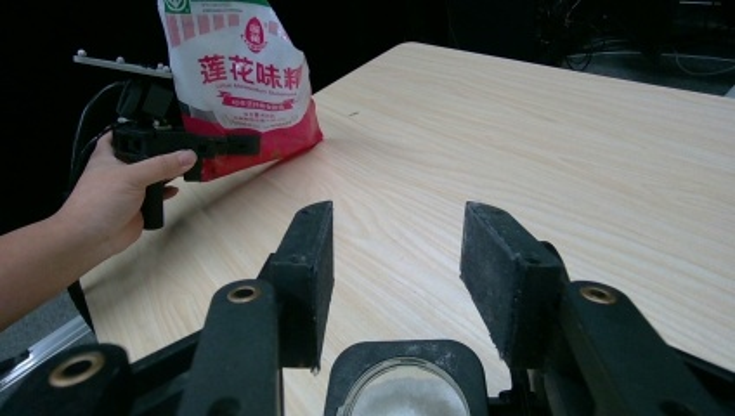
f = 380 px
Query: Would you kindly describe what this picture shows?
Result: A hand at the left holds a black gripper-like device by a red and white bag with Chinese writing on a pale wooden surface, with another black gripper's open jaws in the foreground.
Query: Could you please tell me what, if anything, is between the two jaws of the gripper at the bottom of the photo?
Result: Nothing is between the jaws; they are open and empty.
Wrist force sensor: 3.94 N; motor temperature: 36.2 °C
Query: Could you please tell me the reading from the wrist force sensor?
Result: The wrist force sensor reads 3.94 N.
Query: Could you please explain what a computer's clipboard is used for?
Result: It temporarily stores copied or cut content so that it can be pasted elsewhere.
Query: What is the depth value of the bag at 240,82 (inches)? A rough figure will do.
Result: 14 in
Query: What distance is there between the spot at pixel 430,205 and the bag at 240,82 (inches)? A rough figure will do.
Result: 9 in
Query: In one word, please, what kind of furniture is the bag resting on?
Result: Table
